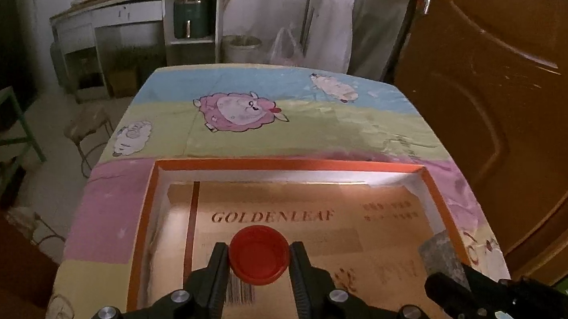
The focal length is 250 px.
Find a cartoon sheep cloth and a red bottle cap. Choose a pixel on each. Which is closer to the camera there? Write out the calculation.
Cartoon sheep cloth: pixel (270, 106), depth ≈ 34.4 cm
Red bottle cap: pixel (257, 255), depth ≈ 11.5 cm
Compare the depths: 11.5 < 34.4
Closer to the camera: red bottle cap
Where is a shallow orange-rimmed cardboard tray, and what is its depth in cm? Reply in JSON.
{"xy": [287, 164], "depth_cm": 23.1}
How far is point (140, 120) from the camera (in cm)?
30.8
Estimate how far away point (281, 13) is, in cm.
150.0
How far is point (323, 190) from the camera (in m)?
0.246
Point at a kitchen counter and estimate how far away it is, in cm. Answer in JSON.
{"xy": [142, 2], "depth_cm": 98.5}
